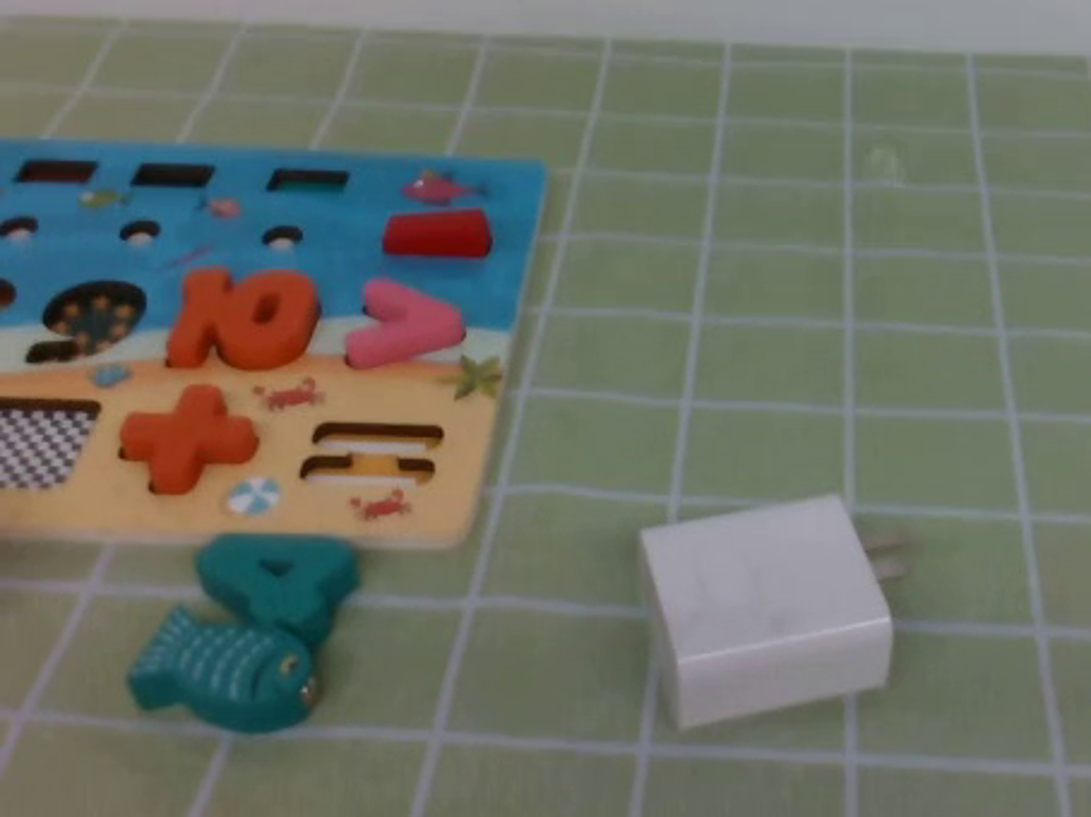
[request] Would a ruler show the white charger at x=765, y=609 as wider than 40 millimetres? True or false?
[reply] True.
[request] What's the range from the camera to the white charger at x=765, y=609? Answer in a sentence.
[reply] It's roughly 348 millimetres from the lens.
